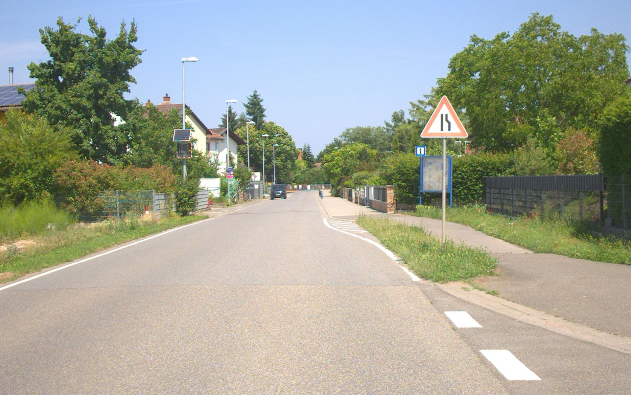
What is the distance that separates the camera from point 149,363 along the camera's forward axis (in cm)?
945

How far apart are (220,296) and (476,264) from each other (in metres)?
4.88

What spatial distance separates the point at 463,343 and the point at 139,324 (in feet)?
11.8

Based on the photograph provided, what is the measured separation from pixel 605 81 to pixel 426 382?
47.3 meters

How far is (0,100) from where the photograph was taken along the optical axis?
64122 mm

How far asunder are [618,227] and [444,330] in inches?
668

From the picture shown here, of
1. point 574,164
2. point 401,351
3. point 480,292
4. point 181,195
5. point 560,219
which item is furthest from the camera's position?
point 181,195

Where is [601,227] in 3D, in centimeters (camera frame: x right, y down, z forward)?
(743, 86, 2905)

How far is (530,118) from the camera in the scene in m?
57.0

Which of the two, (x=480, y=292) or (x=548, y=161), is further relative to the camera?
(x=548, y=161)

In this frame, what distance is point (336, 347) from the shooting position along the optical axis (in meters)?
10.4

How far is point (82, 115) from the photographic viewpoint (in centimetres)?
5425

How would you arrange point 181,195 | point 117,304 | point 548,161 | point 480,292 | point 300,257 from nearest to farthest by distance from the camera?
1. point 117,304
2. point 480,292
3. point 300,257
4. point 548,161
5. point 181,195

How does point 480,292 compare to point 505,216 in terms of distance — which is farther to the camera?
point 505,216

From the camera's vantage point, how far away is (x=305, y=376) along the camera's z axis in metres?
8.90

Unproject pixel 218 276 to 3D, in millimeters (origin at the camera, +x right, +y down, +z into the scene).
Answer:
(-1491, 1298, 17663)

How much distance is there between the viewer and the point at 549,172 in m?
41.1

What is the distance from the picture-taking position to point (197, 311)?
42.8ft

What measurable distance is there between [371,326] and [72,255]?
1284 centimetres

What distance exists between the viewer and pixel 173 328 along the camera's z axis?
38.3ft

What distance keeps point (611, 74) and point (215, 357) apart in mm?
53381

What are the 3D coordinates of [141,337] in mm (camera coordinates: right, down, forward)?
(-1663, 1386, 10906)

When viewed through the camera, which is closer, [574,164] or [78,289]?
[78,289]
